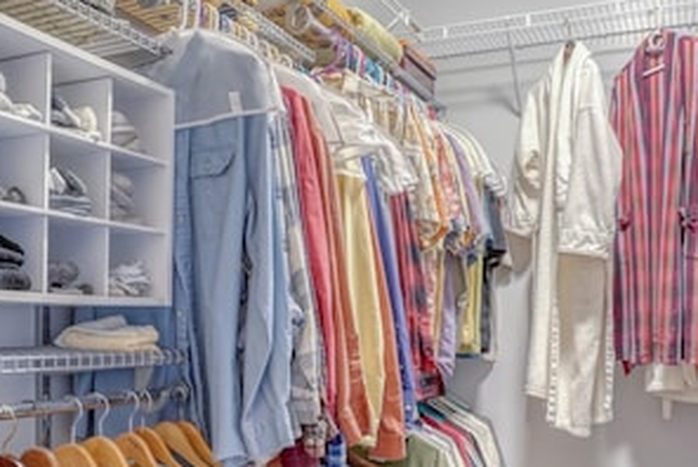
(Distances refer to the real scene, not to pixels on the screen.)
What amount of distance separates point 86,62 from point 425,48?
230cm

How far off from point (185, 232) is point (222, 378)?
340 mm

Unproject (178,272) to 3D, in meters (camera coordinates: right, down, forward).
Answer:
(-0.37, 0.09, 1.78)

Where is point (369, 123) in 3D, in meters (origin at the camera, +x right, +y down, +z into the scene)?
(0.05, -0.27, 2.17)

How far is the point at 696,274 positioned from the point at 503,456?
1.05 meters

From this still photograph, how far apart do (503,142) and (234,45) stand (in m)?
1.93

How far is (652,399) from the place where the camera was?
326 cm

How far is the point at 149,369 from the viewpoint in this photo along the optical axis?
174cm

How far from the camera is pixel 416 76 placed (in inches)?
128

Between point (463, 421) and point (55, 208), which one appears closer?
point (55, 208)

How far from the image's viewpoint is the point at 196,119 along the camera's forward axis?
1821 mm

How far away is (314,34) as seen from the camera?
8.18 feet

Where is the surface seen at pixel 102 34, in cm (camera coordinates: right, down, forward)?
(-48, -38, 164)

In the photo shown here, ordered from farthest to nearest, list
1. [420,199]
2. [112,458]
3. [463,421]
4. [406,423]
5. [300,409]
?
[463,421] → [420,199] → [406,423] → [300,409] → [112,458]

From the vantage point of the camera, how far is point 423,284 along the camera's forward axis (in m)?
2.53

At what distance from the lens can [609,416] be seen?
9.85 ft

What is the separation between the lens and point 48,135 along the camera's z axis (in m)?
1.44

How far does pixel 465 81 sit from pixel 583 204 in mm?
898

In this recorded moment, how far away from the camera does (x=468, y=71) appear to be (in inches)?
142

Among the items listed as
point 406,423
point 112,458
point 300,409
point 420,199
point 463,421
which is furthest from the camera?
point 463,421

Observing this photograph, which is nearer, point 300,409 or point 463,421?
point 300,409

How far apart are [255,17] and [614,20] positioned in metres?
1.72

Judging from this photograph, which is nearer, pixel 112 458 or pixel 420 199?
pixel 112 458
